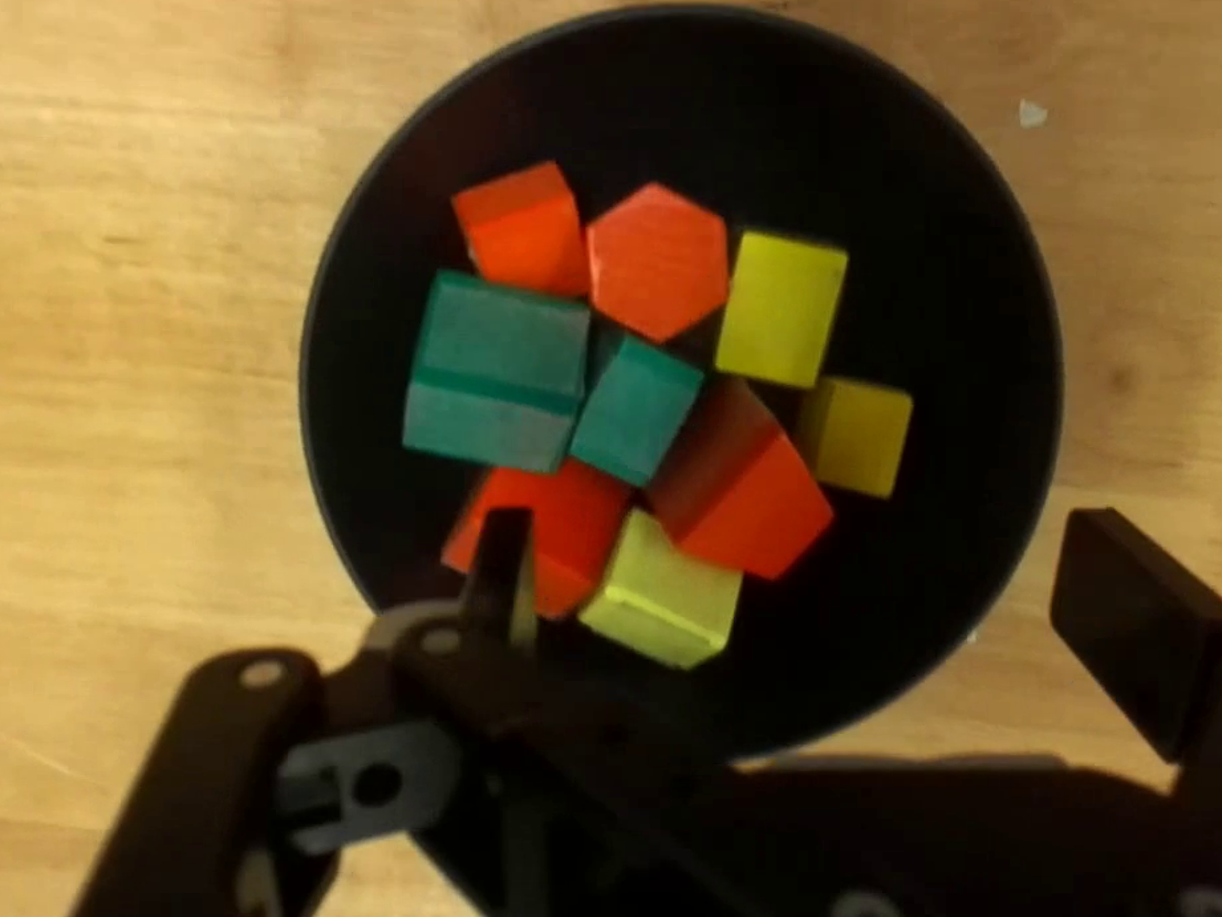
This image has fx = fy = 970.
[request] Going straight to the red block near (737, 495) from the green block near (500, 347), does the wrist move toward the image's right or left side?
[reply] Right
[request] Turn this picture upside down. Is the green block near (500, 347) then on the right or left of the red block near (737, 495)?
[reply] Right
